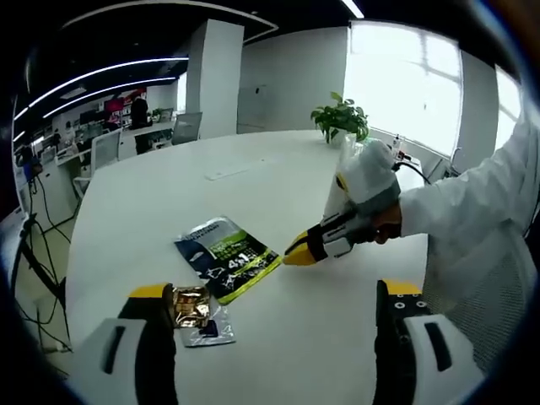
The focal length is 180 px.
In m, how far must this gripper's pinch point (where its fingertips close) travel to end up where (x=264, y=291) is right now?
0.11

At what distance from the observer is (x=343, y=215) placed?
247mm

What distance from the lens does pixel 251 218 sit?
1.161 feet

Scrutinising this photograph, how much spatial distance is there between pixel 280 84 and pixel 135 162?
9.225ft

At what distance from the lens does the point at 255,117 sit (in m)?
3.20

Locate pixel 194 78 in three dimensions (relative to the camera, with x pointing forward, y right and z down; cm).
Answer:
(213.6, -127.8, -200.3)

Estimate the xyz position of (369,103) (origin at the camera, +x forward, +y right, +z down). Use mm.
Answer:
(1919, 1315, -1367)

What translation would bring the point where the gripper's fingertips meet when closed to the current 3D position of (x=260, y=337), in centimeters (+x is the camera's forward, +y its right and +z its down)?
(3.4, -1.3, 10.2)

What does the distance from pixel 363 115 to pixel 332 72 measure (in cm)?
169.0

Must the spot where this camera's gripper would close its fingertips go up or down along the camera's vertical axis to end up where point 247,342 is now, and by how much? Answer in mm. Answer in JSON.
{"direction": "down", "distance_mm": 105}

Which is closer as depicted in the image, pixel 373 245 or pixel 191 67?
pixel 373 245

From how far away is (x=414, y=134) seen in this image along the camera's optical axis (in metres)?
1.64

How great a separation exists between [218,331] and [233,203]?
278mm

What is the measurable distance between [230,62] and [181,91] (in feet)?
9.07

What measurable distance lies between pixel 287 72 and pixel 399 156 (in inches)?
94.08

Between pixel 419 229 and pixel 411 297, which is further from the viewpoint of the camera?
pixel 419 229

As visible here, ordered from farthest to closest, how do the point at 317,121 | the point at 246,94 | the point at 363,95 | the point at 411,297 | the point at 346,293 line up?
the point at 246,94
the point at 363,95
the point at 317,121
the point at 346,293
the point at 411,297

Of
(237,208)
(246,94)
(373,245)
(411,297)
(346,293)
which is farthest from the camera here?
(246,94)

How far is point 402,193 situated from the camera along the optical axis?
0.19m

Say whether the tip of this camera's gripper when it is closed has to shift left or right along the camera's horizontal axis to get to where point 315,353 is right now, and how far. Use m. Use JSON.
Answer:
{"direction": "right", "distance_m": 0.049}

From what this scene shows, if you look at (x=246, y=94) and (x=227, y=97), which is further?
(x=246, y=94)

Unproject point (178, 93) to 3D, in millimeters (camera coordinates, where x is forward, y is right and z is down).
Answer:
(4029, -2862, -3276)

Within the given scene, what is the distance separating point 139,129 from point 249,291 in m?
2.84

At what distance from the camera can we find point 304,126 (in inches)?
104.37

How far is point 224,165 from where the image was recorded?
60.1cm

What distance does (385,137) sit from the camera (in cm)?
192.3

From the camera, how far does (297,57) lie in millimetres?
2203
